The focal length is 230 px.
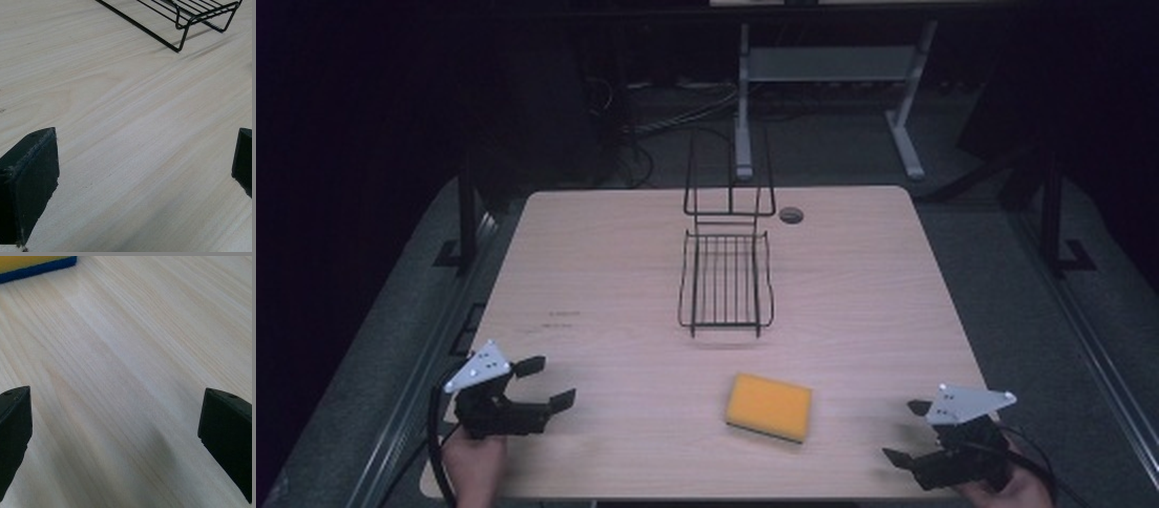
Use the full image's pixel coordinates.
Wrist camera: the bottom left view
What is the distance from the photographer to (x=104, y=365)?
0.137 meters

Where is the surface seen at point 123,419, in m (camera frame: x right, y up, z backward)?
(-0.002, -0.020, -0.126)

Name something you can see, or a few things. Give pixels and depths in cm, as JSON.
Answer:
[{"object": "sponge", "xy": [23, 267], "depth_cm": 14.7}]

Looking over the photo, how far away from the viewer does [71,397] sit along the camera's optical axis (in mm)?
126

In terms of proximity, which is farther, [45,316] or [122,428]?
[45,316]

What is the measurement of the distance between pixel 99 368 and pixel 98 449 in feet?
0.154

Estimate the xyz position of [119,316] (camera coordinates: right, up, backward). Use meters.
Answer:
(-0.005, 0.044, -0.154)

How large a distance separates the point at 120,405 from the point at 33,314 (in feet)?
0.275

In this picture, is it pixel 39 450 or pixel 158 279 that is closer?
pixel 39 450

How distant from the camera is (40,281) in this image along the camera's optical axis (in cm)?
15.7

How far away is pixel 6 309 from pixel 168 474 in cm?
14.1

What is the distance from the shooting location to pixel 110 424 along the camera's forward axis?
124 mm

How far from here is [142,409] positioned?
13.0 cm

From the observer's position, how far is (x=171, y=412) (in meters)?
0.132

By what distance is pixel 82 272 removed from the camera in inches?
6.53

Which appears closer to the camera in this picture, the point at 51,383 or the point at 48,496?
the point at 48,496

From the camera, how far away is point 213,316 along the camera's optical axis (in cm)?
16.5

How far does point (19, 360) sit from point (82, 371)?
0.039 meters
